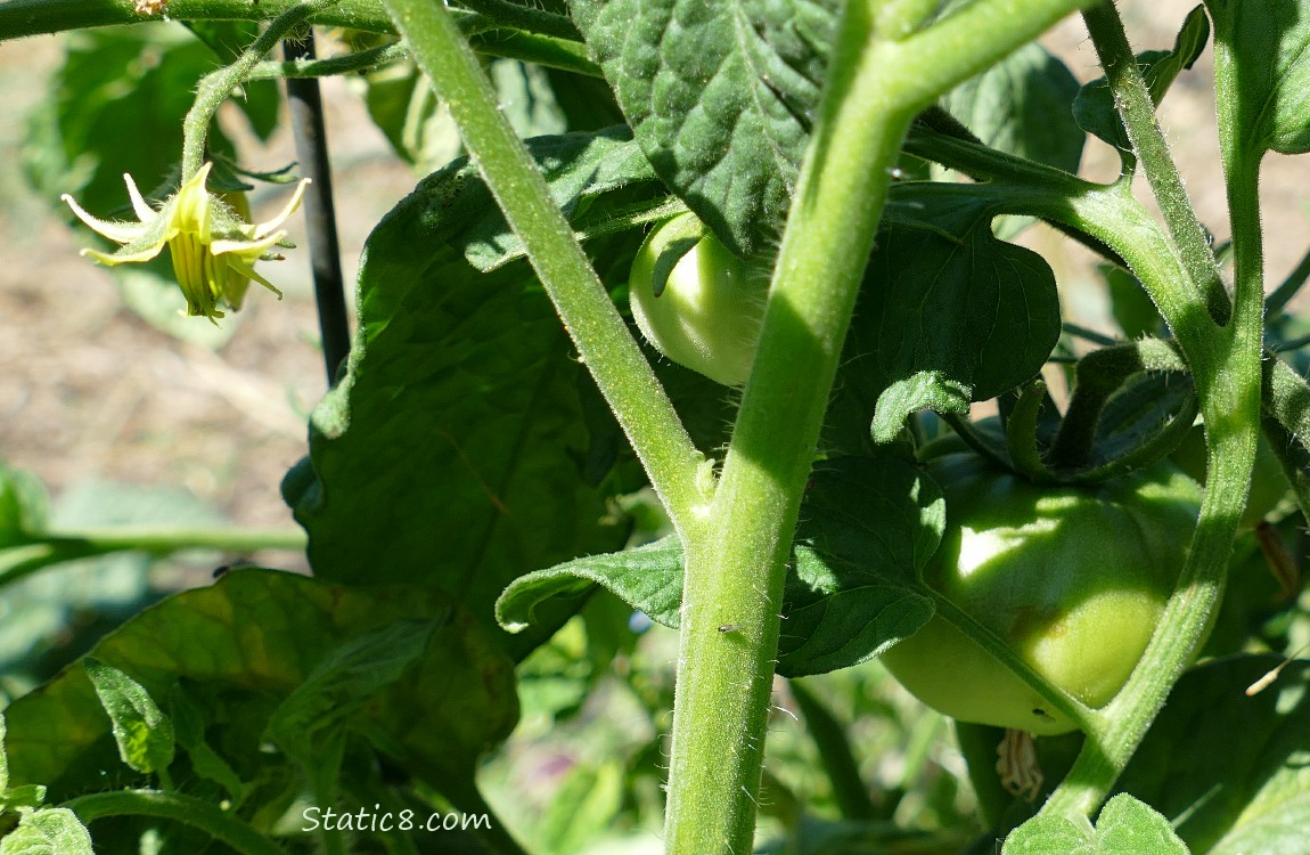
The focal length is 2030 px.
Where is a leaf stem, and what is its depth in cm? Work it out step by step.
Position in the image: (1226, 478)
Edges: (1089, 812), (1226, 45)
Apparent size = √((1226 − 1089)² + (812 − 45)²) = 779 px
Real size ≈ 13.1 cm
Distance = focal length × real size / apparent size = 2030 × 13.1 / 779 = 34.1 cm
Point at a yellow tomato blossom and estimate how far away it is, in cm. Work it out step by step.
Position in the image: (195, 243)
Edges: (64, 201), (281, 255)
Apparent size = √((281 − 64)² + (255 − 201)²) = 224 px
Real size ≈ 3.6 cm
Distance = focal length × real size / apparent size = 2030 × 3.6 / 224 = 32.6 cm
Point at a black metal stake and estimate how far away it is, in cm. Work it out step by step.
Position in the image: (319, 206)
Edges: (300, 38), (334, 382)
Apparent size = √((334 − 300)² + (382 − 38)²) = 346 px
Real size ≈ 7.3 cm
Distance = focal length × real size / apparent size = 2030 × 7.3 / 346 = 42.8 cm
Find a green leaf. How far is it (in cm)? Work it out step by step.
Position in the image: (464, 396)
Edges: (417, 577), (534, 140)
Apparent size = √((534 − 417)² + (577 − 140)²) = 452 px
Real size ≈ 9.2 cm
Distance = focal length × real size / apparent size = 2030 × 9.2 / 452 = 41.3 cm
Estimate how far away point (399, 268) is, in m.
0.353
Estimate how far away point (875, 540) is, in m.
0.353
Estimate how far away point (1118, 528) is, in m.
0.364
